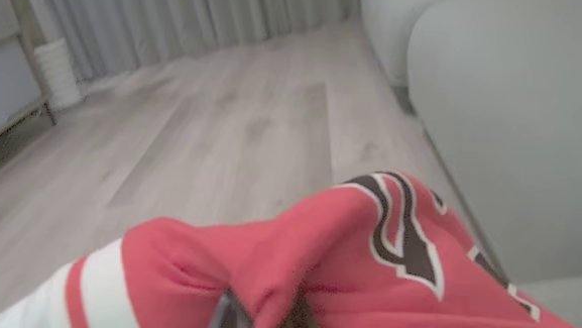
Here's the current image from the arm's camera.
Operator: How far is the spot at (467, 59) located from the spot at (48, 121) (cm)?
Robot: Estimated: 239.4cm.
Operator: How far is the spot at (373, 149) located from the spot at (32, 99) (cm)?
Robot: Estimated: 186.5cm.
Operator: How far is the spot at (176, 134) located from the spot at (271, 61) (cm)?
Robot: Estimated: 96.9cm.
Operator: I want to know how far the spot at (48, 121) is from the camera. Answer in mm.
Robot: It's roughly 2707mm from the lens.
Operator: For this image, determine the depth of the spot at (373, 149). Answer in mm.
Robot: Somewhere near 1480mm.
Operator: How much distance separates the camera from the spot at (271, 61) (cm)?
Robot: The spot at (271, 61) sits about 282.1cm away.
